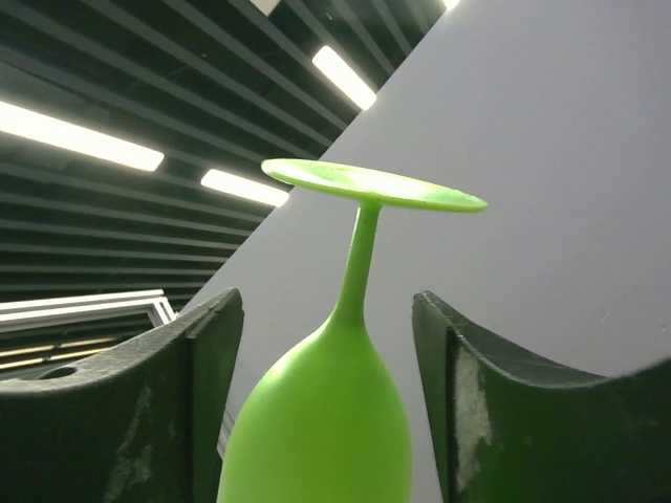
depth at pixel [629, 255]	17.1 inches
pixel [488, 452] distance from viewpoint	3.1 inches
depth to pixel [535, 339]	19.0 inches
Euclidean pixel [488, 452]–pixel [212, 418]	2.9 inches
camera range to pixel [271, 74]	82.0 inches
